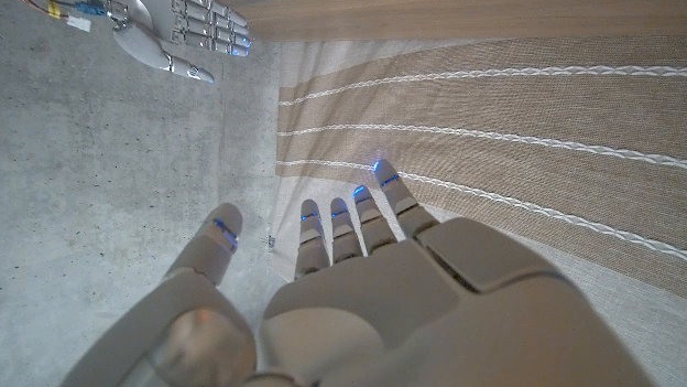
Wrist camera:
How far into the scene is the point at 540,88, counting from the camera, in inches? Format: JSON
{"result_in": 16.5}

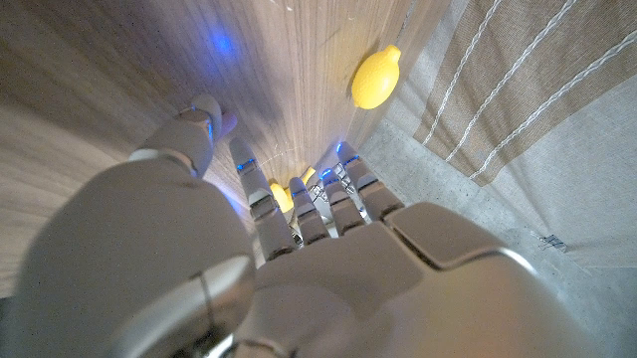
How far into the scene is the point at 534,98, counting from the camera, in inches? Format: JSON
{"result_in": 20.2}

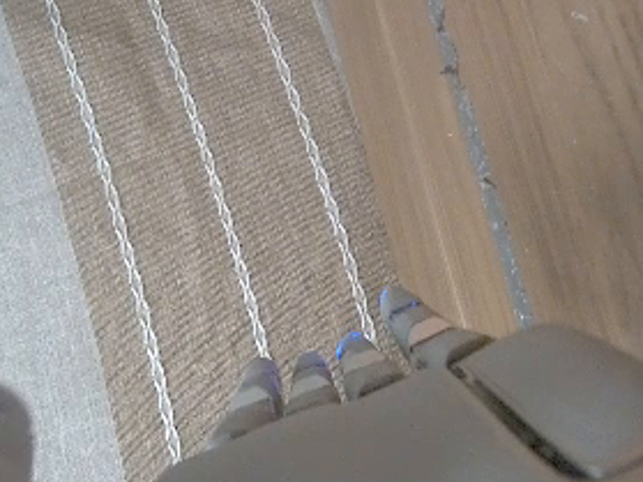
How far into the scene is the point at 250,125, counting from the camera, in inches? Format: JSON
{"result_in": 20.7}

